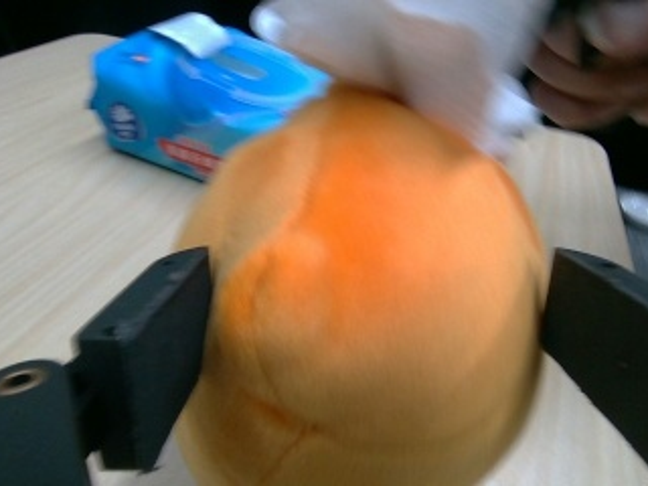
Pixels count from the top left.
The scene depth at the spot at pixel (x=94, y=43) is 51.6 cm.
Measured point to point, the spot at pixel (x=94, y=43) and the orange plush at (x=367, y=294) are 56.8 cm apart.
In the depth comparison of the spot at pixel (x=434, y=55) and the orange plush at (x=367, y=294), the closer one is the orange plush at (x=367, y=294).
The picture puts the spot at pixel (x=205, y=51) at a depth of 30.5 cm.
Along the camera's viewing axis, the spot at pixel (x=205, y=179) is 30.0 cm out.
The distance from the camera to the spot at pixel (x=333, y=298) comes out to 7.9 cm.
